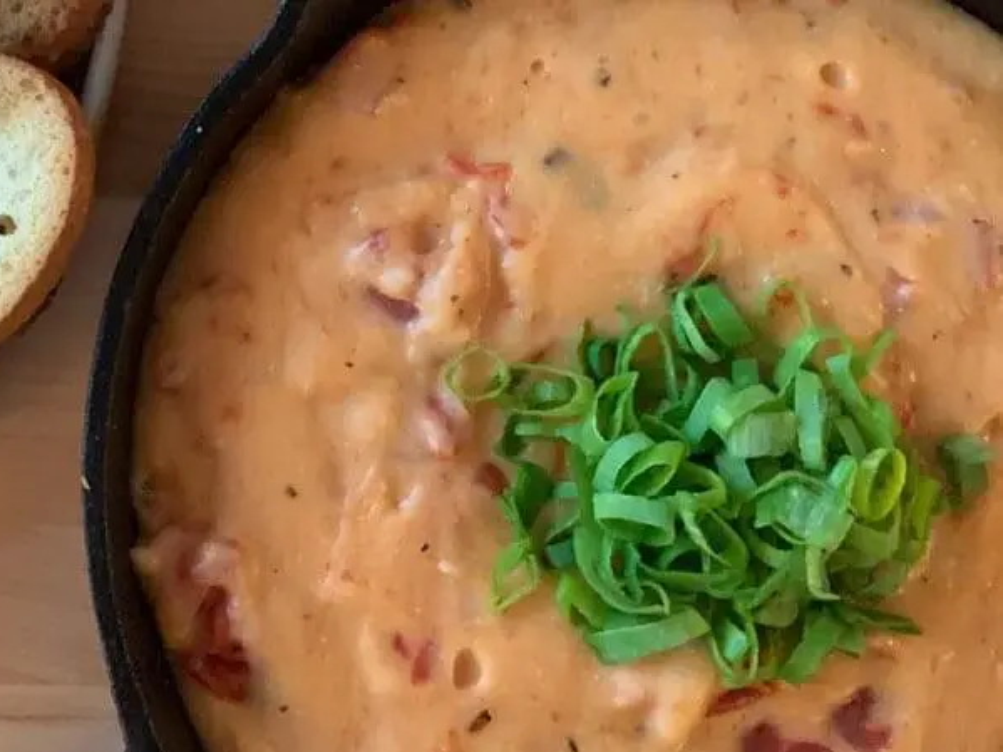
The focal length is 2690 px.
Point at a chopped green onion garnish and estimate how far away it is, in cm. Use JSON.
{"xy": [710, 489], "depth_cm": 49.4}
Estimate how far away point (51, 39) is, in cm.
55.8
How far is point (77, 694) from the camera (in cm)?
57.9
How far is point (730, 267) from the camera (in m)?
0.513
